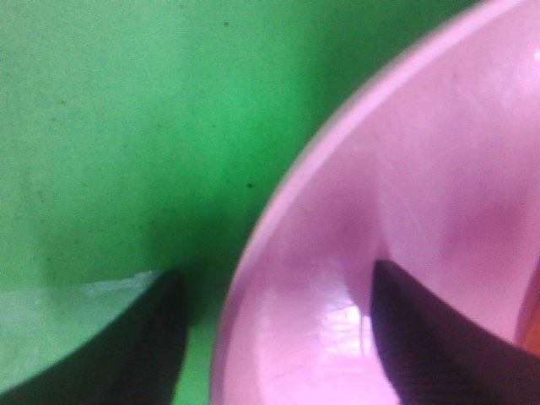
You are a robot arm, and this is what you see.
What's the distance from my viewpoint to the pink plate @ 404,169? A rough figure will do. 11cm
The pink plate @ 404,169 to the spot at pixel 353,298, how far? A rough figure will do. 4cm
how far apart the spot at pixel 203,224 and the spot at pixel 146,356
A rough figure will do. 4cm
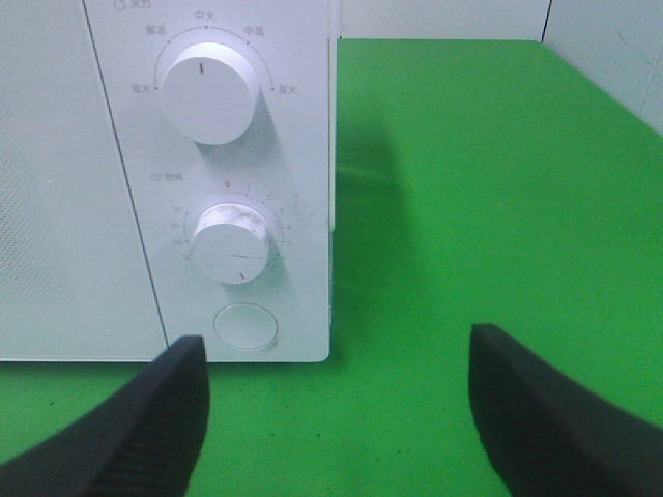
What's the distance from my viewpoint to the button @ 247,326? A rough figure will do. 29cm
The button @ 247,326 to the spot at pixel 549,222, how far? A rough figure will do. 30cm
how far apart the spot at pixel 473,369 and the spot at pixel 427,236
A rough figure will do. 33cm
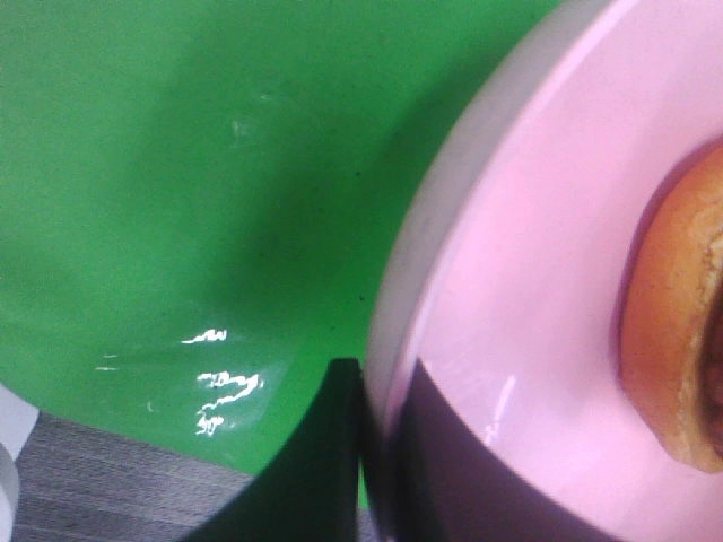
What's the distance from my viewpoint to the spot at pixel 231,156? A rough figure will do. 18cm
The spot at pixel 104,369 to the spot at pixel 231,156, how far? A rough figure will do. 8cm
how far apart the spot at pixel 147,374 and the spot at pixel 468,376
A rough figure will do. 11cm
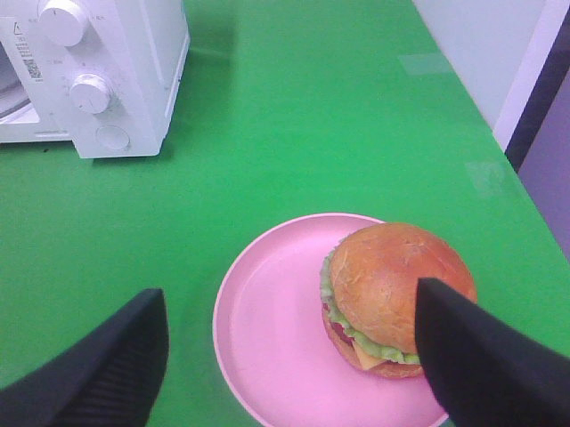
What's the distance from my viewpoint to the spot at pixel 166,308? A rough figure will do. 41cm
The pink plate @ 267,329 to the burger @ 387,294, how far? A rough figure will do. 13cm
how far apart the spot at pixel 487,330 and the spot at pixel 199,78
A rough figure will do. 62cm
